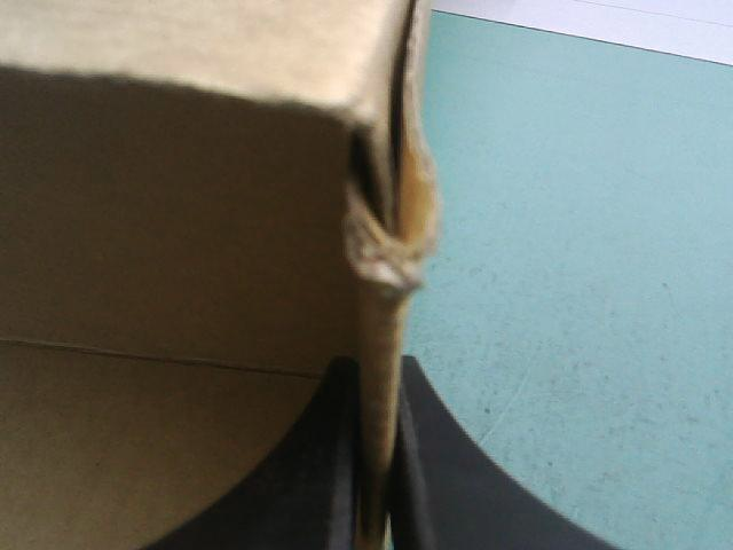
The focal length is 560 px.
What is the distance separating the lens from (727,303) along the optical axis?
0.281 meters

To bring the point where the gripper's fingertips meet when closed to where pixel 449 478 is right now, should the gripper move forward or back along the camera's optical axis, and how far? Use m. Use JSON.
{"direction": "back", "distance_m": 0.047}

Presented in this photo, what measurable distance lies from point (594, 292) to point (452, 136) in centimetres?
13.1

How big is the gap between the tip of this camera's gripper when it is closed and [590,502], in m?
0.148

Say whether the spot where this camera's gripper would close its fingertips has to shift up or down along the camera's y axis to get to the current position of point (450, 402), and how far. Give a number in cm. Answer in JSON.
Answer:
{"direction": "down", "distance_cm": 3.5}

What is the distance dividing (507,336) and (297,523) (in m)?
0.217

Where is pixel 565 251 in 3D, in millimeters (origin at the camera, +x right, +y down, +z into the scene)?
(105, 2, 300)

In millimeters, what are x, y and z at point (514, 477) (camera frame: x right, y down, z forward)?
(60, 92, 228)

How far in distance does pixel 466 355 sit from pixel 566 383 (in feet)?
0.147

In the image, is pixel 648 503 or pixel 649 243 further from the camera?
pixel 649 243

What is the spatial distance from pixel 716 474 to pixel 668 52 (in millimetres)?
312

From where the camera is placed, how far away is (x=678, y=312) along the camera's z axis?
0.277 meters

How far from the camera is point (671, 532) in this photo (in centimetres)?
21.6

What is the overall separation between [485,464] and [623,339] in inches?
8.48

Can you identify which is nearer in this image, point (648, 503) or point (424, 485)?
point (424, 485)

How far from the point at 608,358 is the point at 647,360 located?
1.8cm

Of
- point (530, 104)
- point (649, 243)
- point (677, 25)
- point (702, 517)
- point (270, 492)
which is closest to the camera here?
point (270, 492)

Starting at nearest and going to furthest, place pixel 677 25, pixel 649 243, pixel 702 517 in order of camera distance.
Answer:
pixel 702 517
pixel 649 243
pixel 677 25

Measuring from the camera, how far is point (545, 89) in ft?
1.272

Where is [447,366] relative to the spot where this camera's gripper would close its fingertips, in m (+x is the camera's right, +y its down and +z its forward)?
(0.036, 0.021, 0.135)

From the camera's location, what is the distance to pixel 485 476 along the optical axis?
7.6 centimetres

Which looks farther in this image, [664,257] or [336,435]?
[664,257]

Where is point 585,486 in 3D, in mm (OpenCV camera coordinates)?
(87, 94, 226)

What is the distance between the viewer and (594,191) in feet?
1.073

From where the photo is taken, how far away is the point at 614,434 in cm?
23.9

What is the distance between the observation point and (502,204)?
320 mm

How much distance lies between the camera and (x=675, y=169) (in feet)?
1.116
